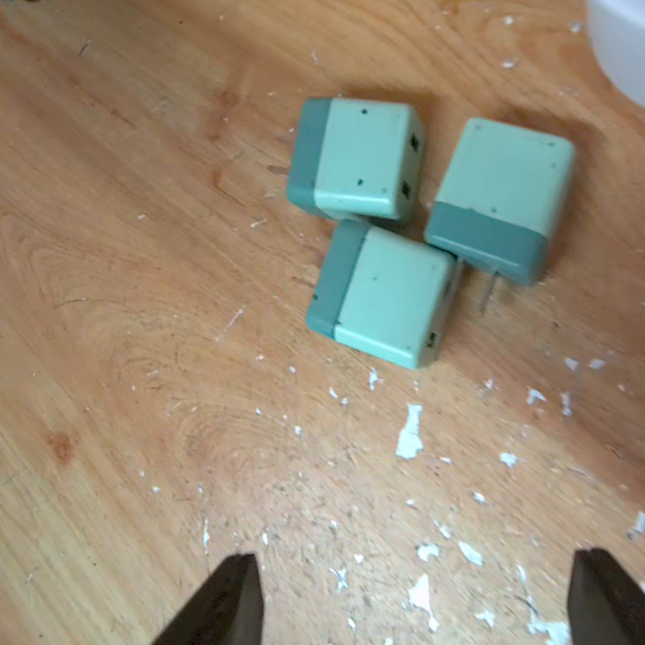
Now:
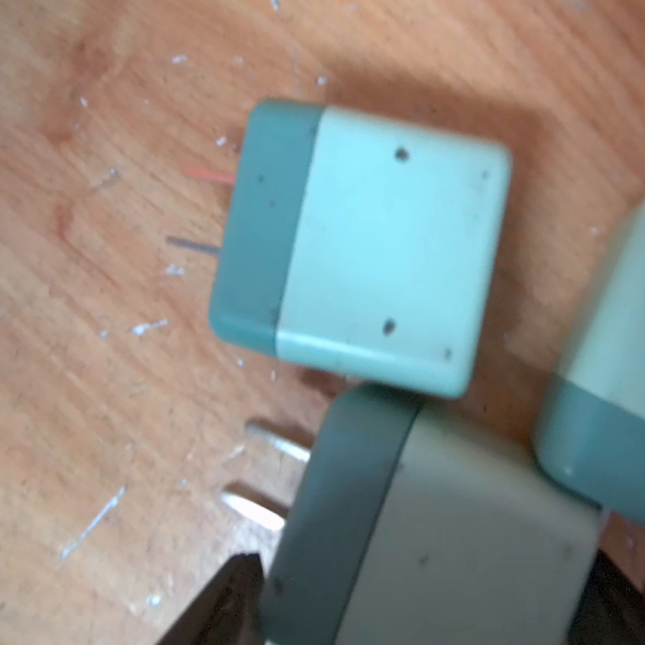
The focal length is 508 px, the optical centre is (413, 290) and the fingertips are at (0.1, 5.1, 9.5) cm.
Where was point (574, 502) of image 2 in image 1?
[440, 252]
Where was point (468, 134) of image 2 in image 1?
[396, 102]
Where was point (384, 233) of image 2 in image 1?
[357, 144]
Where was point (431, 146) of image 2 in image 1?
[376, 106]
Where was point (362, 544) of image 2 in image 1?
[349, 274]
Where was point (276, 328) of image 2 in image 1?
[313, 190]
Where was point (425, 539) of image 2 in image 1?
[375, 269]
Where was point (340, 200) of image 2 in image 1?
[338, 133]
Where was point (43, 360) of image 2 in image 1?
[206, 246]
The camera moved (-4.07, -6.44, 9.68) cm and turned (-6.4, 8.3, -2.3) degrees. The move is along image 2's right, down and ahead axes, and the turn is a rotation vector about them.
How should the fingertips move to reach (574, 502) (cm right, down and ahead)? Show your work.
In image 1: (440, 252)
Lens distortion: small
With the camera's turn undone = (440, 252) rotated by (6.4, -8.3, 2.3) degrees = (369, 194)
Shift in y = 194 - 502 = -308 px
Pixels from centre = 194 - 290 = -96 px
Depth = (focal length * move down - pixels from centre * move ahead) / shift = (508 * (-6.44) - (-96) * 9.68) / (-308) = (-3271.52 - (-929.28)) / (-308) = -2342.24 / (-308) = 7.6 cm
Right of the camera ≈ 2.4 cm
Down from the camera ≈ 3.0 cm
Offset = (right, down, depth) - fingertips = (2.4, 3.0, 7.6) - (0.1, 5.1, 9.5) = (2.3, -2.1, -1.9) cm
If I closed now, would that point be between the fingertips? no
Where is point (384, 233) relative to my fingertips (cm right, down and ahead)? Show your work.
In image 1: (357, 144)
Lens distortion: small, but non-square pixels can throw off triangulation
Depth ≈ 8.2 cm
Right of the camera = (x - centre x) * depth / focal length = (384 - 413) * 8.2 / 508 = -0.5 cm
Down from the camera = (y - centre y) * depth / focal length = (233 - 290) * 8.2 / 508 = -0.9 cm
Offset = (right, down, depth) - fingertips = (-0.5, -0.9, 8.2) - (0.1, 5.1, 9.5) = (-0.6, -6.0, -1.3) cm
If I closed now, would that point be between the fingertips? no
